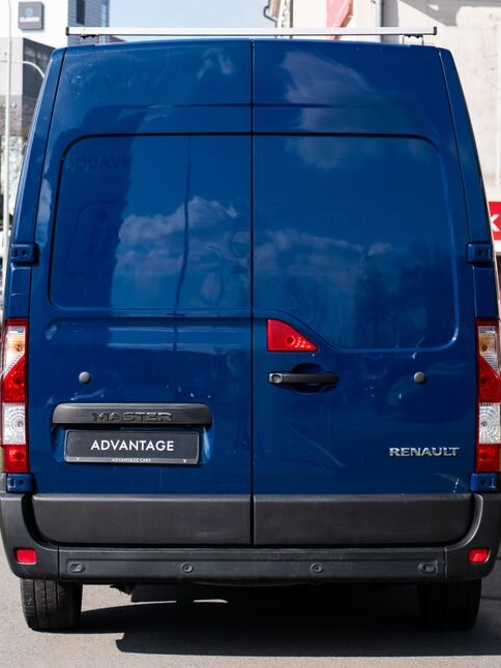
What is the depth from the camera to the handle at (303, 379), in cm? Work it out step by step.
Opposite edges: (268, 379), (337, 379)
Real size parallel to the image plane ≈ 27.5 cm
Apparent size = 337 - 268 = 69 px
Focal length ≈ 1760 px
Depth = focal length * real size / apparent size = 1760 * 27.5 / 69 = 701.4 cm
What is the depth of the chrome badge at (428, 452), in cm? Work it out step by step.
Opposite edges: (388, 451), (459, 451)
Real size parallel to the image plane ≈ 28.3 cm
Apparent size = 459 - 388 = 71 px
Depth = focal length * real size / apparent size = 1760 * 28.3 / 71 = 701.5 cm
